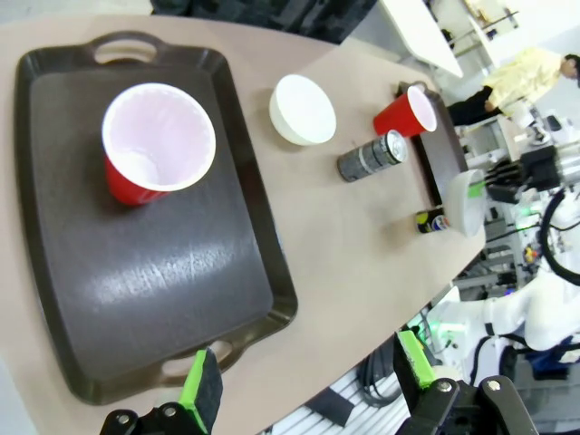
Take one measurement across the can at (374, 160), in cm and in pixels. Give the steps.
Physical size ≈ 4.8 cm
Edge pixels: (366, 144), (379, 170)
Size in pixels = √((379 - 366)² + (170 - 144)²) = 29 px
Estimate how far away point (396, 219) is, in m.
0.661
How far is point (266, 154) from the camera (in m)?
0.486
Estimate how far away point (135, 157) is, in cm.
33.3
